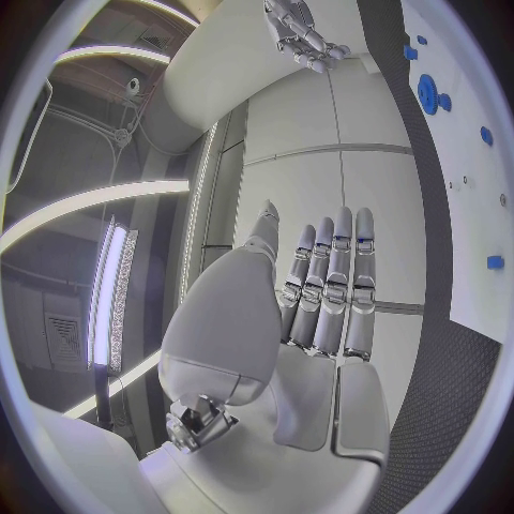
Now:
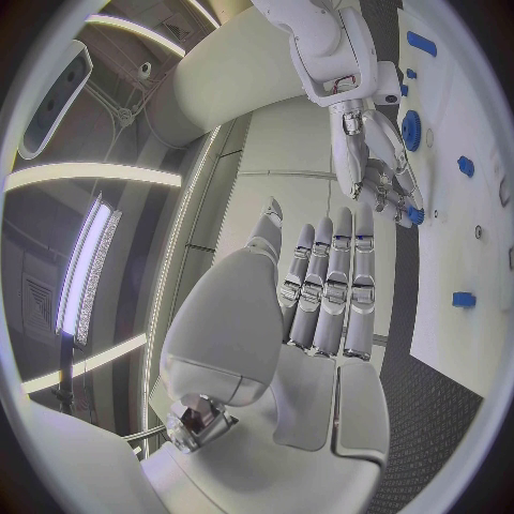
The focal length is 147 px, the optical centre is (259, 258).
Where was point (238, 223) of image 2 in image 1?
[252, 214]
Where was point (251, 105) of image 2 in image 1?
[246, 93]
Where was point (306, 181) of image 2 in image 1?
[316, 157]
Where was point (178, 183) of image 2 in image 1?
[185, 188]
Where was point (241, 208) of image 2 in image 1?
[253, 198]
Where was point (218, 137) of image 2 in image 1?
[218, 133]
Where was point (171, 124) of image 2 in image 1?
[169, 132]
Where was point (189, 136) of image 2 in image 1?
[188, 139]
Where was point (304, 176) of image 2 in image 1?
[313, 152]
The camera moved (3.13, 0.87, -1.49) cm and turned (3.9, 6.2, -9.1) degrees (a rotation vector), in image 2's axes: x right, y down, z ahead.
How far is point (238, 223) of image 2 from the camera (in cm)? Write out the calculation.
In image 1: (252, 214)
Lens distortion: too large to triangulate
Depth by eye ≈ 108.8 cm
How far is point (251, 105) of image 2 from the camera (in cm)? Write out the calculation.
In image 1: (246, 93)
Lens distortion: too large to triangulate
Depth by eye ≈ 101.8 cm
